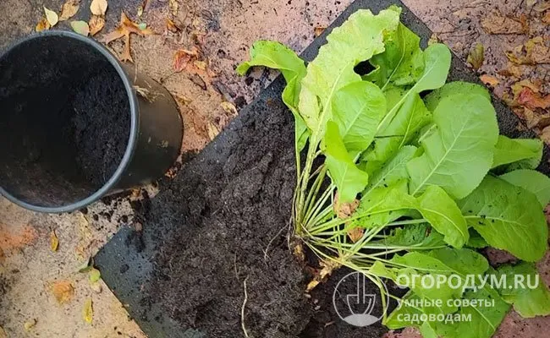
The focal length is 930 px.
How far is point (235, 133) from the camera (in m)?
1.669
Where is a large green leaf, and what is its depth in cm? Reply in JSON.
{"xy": [343, 62], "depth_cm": 150.0}
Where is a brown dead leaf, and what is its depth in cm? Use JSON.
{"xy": [126, 33], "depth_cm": 172.6}
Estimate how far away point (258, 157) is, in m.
1.628
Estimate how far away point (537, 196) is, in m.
1.487
